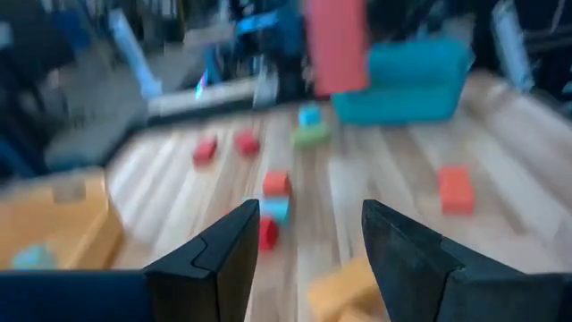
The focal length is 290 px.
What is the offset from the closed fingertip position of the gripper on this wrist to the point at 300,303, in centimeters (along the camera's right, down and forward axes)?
(0.1, 10.7, 14.9)

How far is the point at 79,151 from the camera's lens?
277.6 centimetres

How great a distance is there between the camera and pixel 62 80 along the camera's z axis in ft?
13.45

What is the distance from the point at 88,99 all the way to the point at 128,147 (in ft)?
14.33

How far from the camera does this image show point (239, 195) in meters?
0.40

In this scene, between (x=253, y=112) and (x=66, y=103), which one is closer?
(x=253, y=112)

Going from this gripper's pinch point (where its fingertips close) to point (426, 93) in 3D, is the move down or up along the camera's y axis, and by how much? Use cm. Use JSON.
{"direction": "up", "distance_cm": 11.7}

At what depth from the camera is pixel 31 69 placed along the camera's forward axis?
3.61m

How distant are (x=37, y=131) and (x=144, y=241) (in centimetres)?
376.5

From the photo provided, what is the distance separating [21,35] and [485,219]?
5041 millimetres

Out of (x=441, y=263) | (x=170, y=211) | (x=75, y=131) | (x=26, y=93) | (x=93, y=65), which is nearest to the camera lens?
(x=441, y=263)

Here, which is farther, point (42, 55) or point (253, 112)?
point (42, 55)

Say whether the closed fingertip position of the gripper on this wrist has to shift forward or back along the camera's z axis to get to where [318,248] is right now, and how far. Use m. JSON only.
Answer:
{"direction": "forward", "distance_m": 0.193}

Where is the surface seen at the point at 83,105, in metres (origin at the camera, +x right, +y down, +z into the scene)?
(-2.767, -0.779, 3.883)

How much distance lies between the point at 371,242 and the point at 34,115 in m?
4.48

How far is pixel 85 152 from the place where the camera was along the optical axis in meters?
2.73

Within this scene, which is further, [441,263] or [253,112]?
[253,112]

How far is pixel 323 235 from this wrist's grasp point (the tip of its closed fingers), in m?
0.21

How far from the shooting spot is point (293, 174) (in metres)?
0.41

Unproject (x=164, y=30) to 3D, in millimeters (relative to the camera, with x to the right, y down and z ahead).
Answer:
(-2163, -2315, 5018)

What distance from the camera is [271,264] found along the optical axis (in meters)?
0.30

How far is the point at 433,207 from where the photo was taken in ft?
1.02

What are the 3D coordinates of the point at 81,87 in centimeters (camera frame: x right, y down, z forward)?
(-317.5, -117.6, 441.6)

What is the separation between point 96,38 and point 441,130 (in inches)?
219.96

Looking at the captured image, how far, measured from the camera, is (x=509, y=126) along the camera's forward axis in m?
0.39

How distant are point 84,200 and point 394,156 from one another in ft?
1.38

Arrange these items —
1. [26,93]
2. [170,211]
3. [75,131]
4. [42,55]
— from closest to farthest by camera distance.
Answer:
[170,211], [75,131], [26,93], [42,55]
